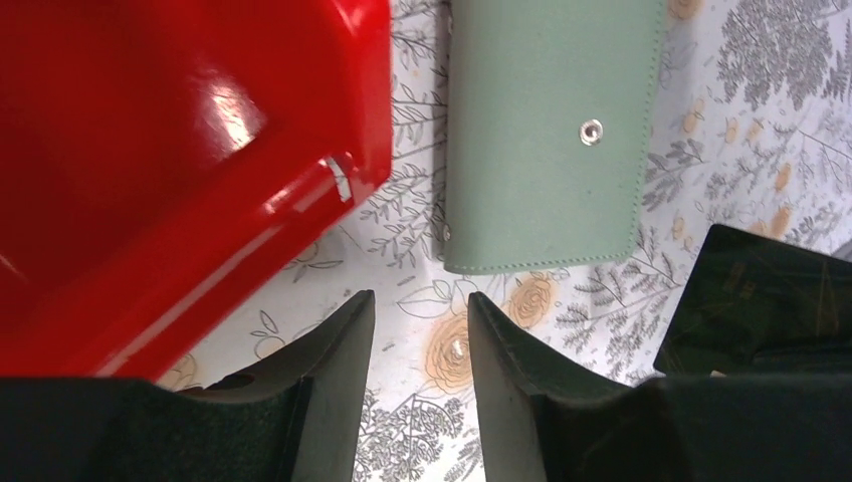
Query: If the camera turned toward the card holder at pixel x=555, y=59 and badly overshot, from which edge of the view would the card holder at pixel x=555, y=59 leave, right or left?
A) left
B) right
Result: A)
Query: Suppose another picture is butted against this photo's right edge. Is the card holder at pixel x=555, y=59 nearer that shared border than the opposite edge?
A) no
B) yes
Result: B)
